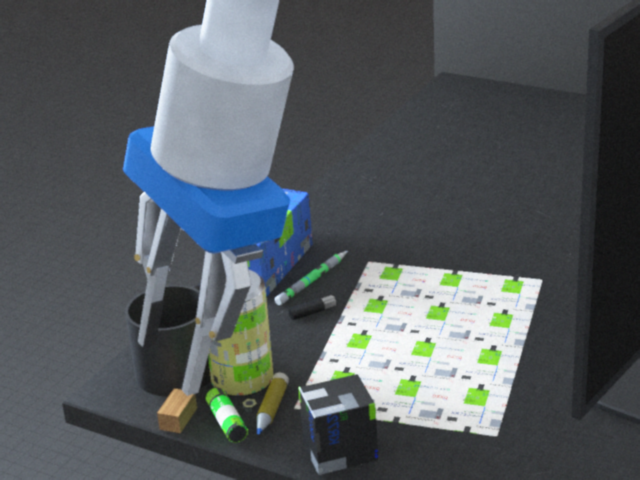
Report the depth value at the battery @ (226, 415).
=> 1.33 m
Report the depth value at the marker @ (271, 401).
=> 1.35 m
Report the depth value at the point at (551, 28).
=> 1.97 m
Report the depth value at the plug @ (311, 307).
=> 1.51 m
Report the depth value at the point at (353, 432).
=> 1.26 m
Report the depth value at the point at (192, 270).
=> 3.15 m
Could you tell me how far apart the battery @ (226, 415) and the marker @ (271, 401) really are?
=> 0.05 m
